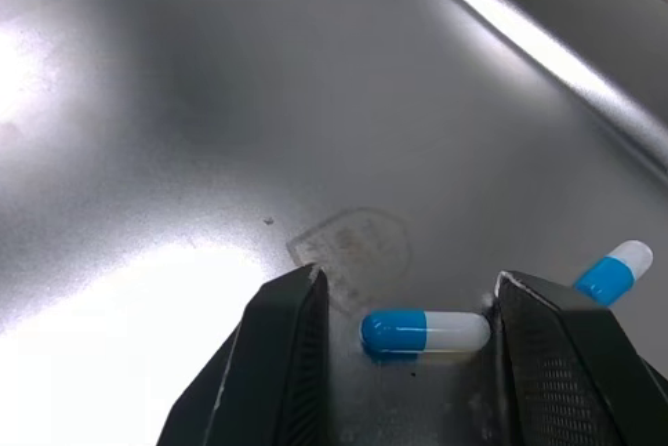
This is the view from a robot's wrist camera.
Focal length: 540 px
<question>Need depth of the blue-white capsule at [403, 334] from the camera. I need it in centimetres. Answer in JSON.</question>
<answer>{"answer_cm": 9.8}</answer>
